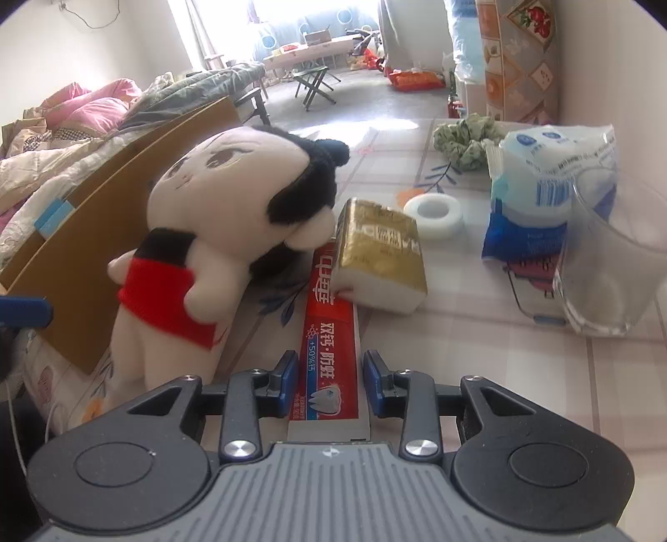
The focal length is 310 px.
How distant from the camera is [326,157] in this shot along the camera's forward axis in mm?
204

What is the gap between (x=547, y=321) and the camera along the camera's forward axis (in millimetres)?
150

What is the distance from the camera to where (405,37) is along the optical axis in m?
1.735

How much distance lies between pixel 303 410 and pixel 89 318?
23.7 cm

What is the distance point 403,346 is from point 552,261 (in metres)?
0.125

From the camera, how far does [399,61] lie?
1897mm

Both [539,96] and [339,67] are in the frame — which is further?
[339,67]

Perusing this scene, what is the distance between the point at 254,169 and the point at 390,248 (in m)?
0.091

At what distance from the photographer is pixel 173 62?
7.272 feet

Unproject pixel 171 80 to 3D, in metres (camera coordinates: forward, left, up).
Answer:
(0.998, 0.686, 0.874)

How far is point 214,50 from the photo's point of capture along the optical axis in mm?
2396

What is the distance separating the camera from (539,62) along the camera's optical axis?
1.433 feet

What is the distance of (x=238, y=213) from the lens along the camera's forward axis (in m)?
0.166

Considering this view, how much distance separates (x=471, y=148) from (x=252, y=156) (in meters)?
0.206

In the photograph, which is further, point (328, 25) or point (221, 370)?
point (328, 25)

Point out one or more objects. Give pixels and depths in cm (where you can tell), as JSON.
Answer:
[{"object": "red toothpaste box", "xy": [331, 325], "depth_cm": 14.3}, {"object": "doll", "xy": [200, 233], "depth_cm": 16.6}, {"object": "white tape roll", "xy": [433, 212], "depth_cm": 23.1}, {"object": "clear glass", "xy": [604, 271]}, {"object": "gold tissue pack", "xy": [379, 254], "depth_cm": 17.1}, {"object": "blue-and-white pack", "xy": [550, 175], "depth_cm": 13.4}]

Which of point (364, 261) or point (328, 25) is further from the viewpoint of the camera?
point (328, 25)

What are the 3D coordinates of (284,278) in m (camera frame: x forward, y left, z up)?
(0.228, 0.035, 0.004)
